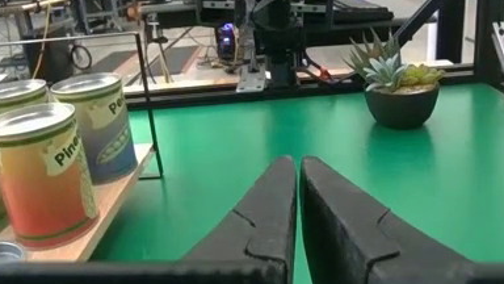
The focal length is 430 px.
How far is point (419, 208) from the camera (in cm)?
41.2
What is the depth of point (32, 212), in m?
0.316
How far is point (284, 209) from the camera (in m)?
0.074
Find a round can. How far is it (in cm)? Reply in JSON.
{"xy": [34, 142], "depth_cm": 30.8}
